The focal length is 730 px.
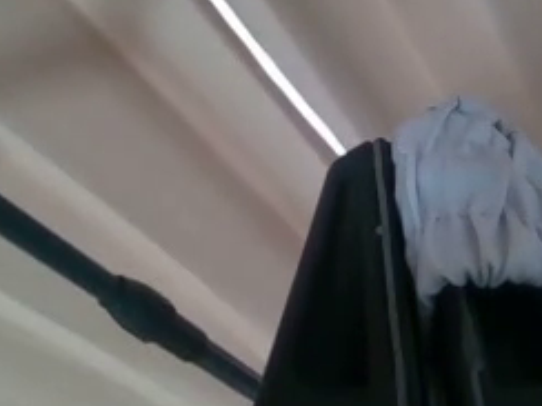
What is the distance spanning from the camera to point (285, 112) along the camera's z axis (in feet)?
2.588

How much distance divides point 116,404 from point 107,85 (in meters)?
0.636

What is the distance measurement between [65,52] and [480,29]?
0.420m

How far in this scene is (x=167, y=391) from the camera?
3.973ft

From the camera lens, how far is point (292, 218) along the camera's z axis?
0.967 metres

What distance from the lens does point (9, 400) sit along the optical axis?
3.761 feet

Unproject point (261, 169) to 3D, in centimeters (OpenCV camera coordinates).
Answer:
(-0.7, -4.1, 88.0)

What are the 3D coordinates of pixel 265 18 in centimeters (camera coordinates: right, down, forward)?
(-0.2, -17.6, 70.1)

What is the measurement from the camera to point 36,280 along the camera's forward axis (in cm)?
94.3

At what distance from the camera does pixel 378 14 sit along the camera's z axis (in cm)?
74.6

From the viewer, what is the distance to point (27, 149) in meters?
0.761

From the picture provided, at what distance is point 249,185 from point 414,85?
236 mm

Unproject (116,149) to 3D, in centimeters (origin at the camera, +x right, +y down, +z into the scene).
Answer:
(-16.0, -5.8, 80.9)

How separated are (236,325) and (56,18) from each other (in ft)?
1.666

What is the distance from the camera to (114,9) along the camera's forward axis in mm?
698

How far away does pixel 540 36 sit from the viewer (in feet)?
2.585

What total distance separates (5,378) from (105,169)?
461mm
